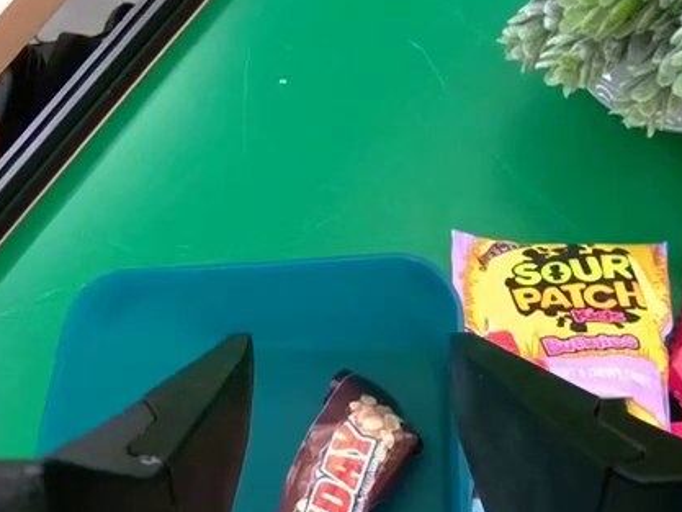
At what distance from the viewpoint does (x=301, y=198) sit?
24.3 cm

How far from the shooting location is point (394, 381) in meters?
0.199

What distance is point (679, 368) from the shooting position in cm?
17.3

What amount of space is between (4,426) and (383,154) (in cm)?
21.7

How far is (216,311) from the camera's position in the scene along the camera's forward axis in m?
0.197

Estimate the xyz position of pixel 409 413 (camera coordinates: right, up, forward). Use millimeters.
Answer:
(24, -57, 193)

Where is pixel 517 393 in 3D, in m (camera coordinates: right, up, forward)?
(0.025, -0.020, 0.079)

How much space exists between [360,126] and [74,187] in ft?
0.528

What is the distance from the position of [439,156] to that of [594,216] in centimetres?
6.5

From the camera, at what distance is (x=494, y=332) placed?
16.6 centimetres

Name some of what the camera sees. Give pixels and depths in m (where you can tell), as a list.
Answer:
- blue rectangular tray (246, 323)
- yellow-and-pink sour sweet packet (561, 323): 0.164 m

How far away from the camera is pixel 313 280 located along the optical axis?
173mm

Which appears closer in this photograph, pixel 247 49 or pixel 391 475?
pixel 391 475

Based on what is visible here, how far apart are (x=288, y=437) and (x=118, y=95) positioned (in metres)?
0.222

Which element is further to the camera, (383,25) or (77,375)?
(383,25)

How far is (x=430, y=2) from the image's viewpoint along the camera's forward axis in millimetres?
272

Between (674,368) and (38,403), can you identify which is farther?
(38,403)

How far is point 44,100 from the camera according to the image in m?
0.778
